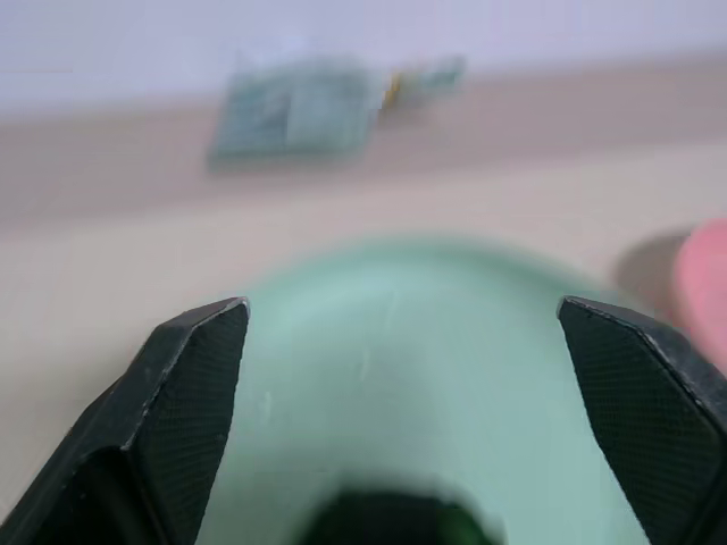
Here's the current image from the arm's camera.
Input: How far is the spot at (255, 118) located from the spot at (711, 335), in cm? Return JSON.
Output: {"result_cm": 35.0}
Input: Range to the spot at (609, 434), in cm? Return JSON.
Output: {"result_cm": 8.2}
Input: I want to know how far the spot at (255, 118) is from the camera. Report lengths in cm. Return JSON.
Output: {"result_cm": 38.3}
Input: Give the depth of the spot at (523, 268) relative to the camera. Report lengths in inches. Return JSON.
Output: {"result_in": 8.6}
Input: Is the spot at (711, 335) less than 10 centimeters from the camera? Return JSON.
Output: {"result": false}
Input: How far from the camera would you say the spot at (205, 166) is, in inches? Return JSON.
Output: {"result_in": 13.3}
